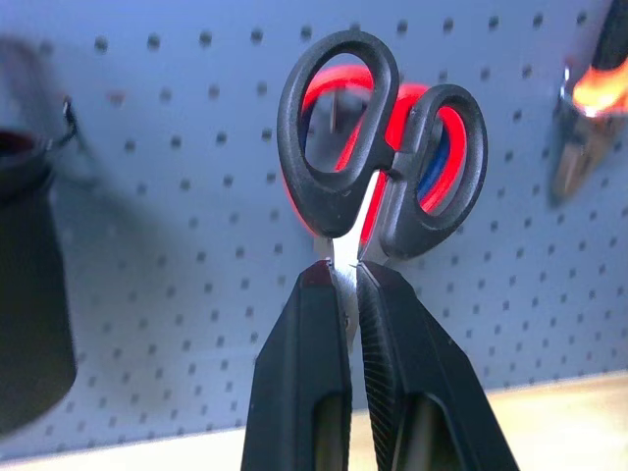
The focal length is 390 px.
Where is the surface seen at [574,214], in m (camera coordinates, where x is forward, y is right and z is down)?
(0.255, 0.173, -0.015)

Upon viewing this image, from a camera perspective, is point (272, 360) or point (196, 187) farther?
point (196, 187)

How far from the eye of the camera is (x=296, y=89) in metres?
0.092

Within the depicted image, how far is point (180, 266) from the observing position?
0.241 meters

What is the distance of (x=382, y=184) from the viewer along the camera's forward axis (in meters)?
0.110

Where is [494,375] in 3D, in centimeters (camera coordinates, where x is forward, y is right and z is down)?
(32.1, 15.1, 11.6)

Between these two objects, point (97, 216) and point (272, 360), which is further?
point (97, 216)

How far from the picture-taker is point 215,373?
0.949 feet

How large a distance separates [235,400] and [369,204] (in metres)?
0.255

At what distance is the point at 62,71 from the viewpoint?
0.183m

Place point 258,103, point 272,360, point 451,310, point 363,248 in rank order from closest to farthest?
point 272,360
point 363,248
point 258,103
point 451,310

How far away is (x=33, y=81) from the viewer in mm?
184

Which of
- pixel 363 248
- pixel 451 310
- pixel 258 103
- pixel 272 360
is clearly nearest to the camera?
pixel 272 360

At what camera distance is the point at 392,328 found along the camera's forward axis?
7.0 centimetres

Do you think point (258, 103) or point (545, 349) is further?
point (545, 349)

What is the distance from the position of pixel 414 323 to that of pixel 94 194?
7.98 inches

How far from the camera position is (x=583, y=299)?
0.295 m

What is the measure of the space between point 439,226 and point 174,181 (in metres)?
0.155

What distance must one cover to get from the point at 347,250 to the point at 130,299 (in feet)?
0.660

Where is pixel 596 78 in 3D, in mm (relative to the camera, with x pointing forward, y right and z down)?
(196, 145, -81)

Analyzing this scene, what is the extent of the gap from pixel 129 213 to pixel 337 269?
0.553 ft

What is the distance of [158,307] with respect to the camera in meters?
0.255
